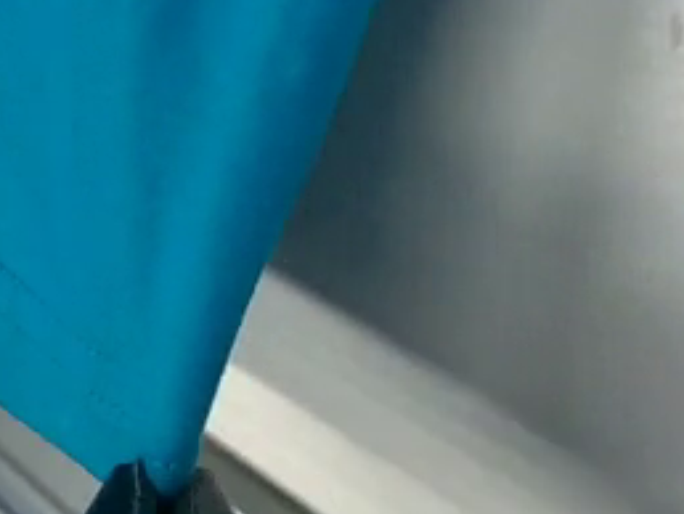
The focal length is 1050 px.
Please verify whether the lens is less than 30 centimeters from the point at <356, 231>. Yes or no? yes
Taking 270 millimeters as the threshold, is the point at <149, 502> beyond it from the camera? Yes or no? no
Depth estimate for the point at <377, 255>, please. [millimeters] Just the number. 174
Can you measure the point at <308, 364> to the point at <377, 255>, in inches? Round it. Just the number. 1
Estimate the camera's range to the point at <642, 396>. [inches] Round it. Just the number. 6
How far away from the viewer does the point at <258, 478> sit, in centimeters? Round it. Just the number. 21
